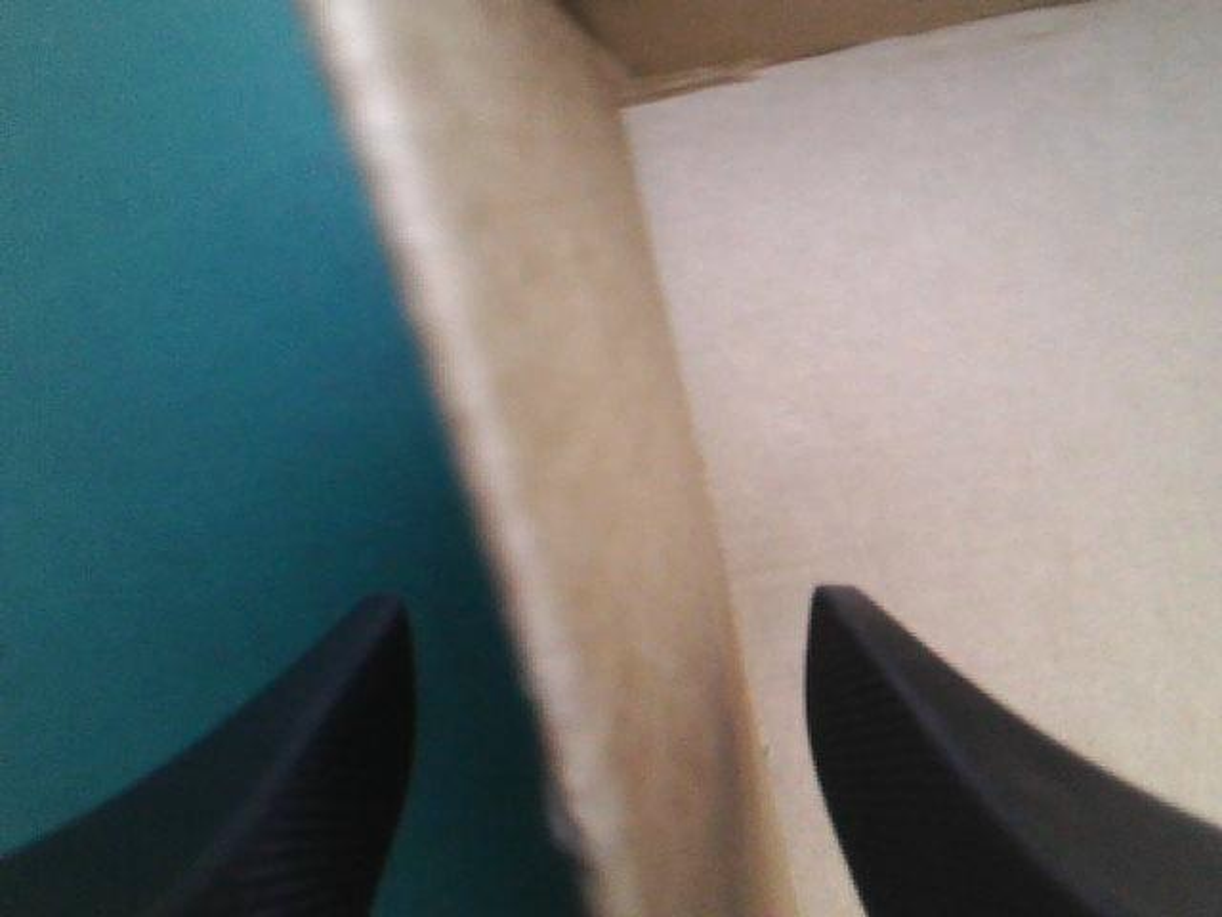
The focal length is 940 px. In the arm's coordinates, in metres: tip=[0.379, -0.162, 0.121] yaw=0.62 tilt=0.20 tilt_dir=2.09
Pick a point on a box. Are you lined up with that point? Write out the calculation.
Box: at (783, 316)
Where the gripper would land: (607, 568)
Error right in the picture ≈ 0.028 m
Error up in the picture ≈ 0.040 m
Picture right, in the arm's axes = (cos(yaw), sin(yaw)) = (cos(0.62), sin(0.62)) = (0.814, 0.581)
Picture up, in the arm's axes = (-sin(yaw), cos(yaw)) = (-0.581, 0.814)
Move = error right × picture right + error up × picture up = 0.028 × (0.814, 0.581) + 0.040 × (-0.581, 0.814) = (0.000, 0.049) m
New position = tip + move = (0.379, -0.162) + (0.000, 0.049) = (0.379, -0.113) m
Length of the move = √(0.000² + 0.049²) = 0.049 m
Lined up (within 0.02 m)? 0.049 ≥ 0.02, so no
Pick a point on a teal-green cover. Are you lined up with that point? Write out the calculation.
Teal-green cover: at (226, 467)
Where the gripper would land: (607, 568)
Error right in the picture ≈ -0.060 m
Error up in the picture ≈ 0.019 m
Picture right, in the arm's axes = (cos(yaw), sin(yaw)) = (cos(0.62), sin(0.62)) = (0.814, 0.581)
Picture up, in the arm's axes = (-sin(yaw), cos(yaw)) = (-0.581, 0.814)
Move = error right × picture right + error up × picture up = -0.060 × (0.814, 0.581) + 0.019 × (-0.581, 0.814) = (-0.060, -0.019) m
New position = tip + move = (0.379, -0.162) + (-0.060, -0.019) = (0.319, -0.181) m
Length of the move = √((-0.060)² + (-0.019)²) = 0.063 m
Lined up (within 0.02 m)? 0.063 ≥ 0.02, so no
